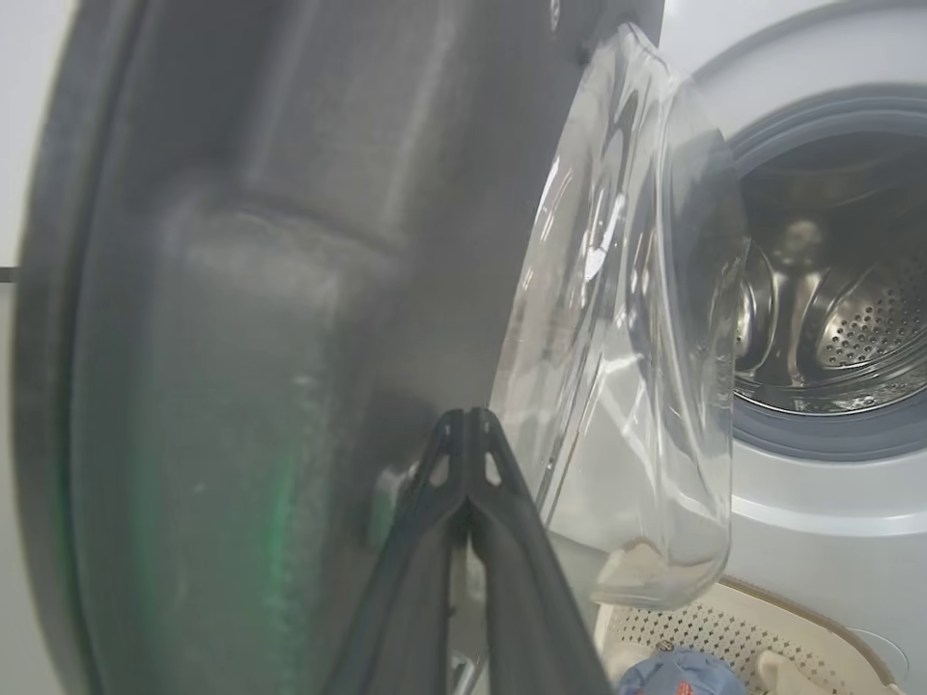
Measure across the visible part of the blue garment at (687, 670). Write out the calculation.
Actual size ≈ 10.8 cm
Edge pixels: (628, 670), (730, 670)
Size in the image = 730 - 628 = 102 px
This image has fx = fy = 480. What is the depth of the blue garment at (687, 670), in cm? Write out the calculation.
Distance = focal length * actual size / size in the image = 480 * 10.8 / 102 = 50.8 cm
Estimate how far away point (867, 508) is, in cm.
46.3
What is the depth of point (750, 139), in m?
0.393
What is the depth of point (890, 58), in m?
0.334
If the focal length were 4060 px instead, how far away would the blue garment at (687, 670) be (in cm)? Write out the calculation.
Distance = focal length * actual size / size in the image = 4060 * 10.8 / 102 = 429.9 cm
